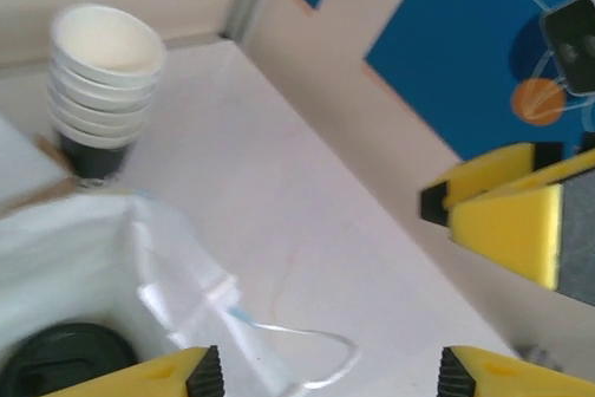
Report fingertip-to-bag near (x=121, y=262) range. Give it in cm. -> 23.0 cm
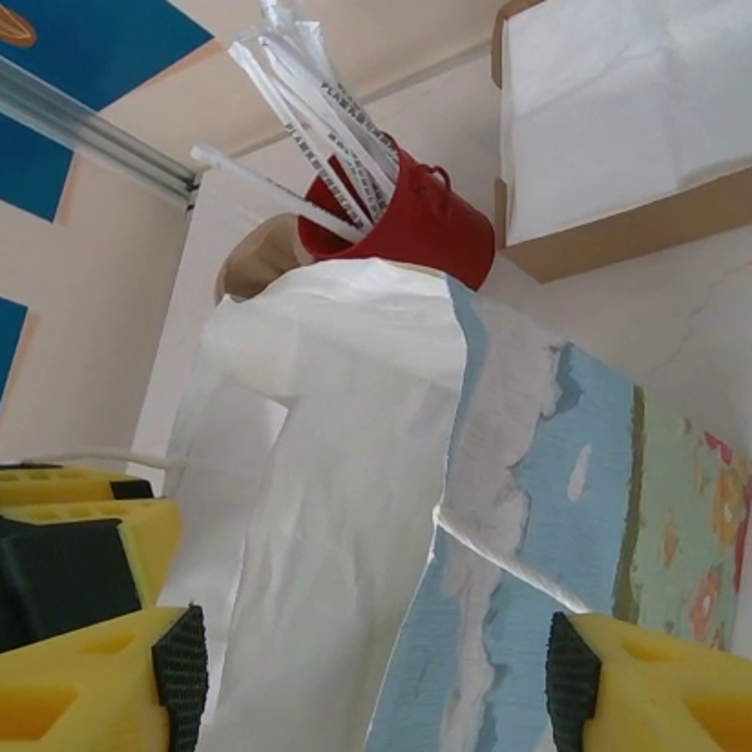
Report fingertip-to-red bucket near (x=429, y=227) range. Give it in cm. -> 42.8 cm
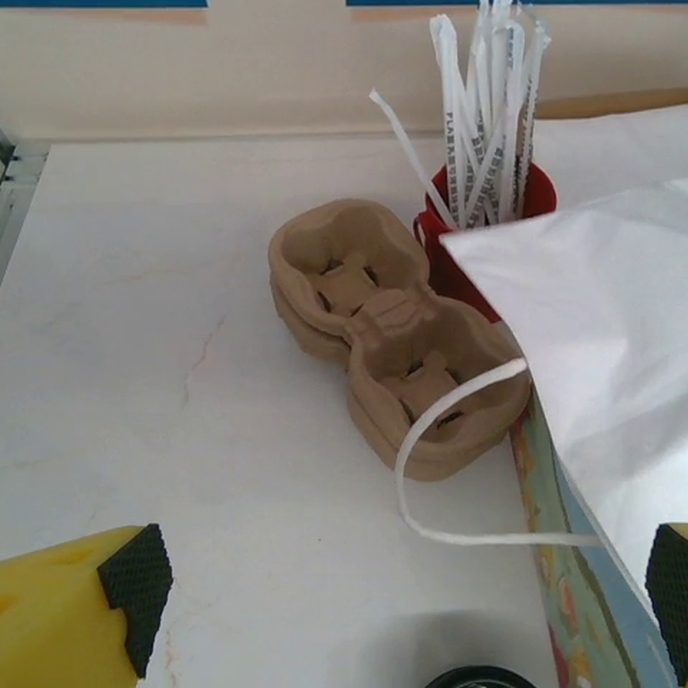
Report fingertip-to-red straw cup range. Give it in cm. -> 37.1 cm
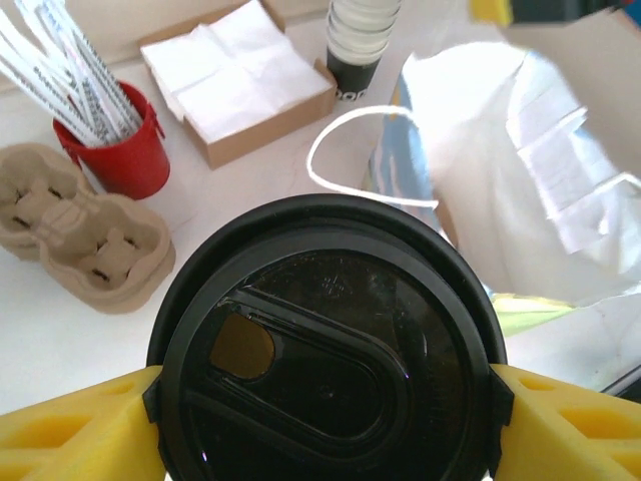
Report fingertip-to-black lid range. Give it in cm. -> 1.5 cm
